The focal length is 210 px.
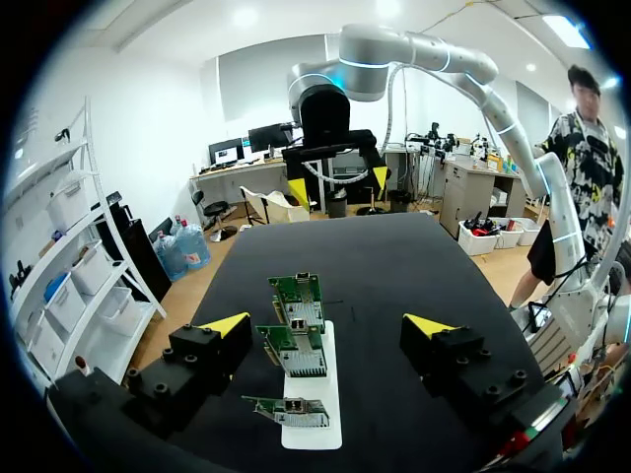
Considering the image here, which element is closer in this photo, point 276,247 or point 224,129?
point 276,247

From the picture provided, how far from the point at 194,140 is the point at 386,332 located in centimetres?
322.8

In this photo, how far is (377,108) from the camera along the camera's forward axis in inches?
93.71

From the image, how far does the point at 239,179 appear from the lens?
2.95m

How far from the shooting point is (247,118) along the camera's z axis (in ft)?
8.36

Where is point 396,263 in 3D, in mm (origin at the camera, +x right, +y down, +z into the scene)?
(177, 56, 488)

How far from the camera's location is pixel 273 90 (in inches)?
91.86

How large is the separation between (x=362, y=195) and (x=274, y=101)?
187.3 cm

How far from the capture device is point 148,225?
1588 millimetres

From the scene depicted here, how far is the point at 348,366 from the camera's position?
28.3 cm

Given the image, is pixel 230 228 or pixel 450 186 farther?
pixel 230 228

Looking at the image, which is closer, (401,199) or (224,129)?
(401,199)

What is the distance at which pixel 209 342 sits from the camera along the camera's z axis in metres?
0.06

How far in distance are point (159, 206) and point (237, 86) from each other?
6.774ft

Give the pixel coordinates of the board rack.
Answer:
(316,436)

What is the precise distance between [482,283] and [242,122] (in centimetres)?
331.2

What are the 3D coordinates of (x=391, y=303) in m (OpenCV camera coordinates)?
(0.133, 0.123, 0.385)

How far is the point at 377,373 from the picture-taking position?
0.866 ft
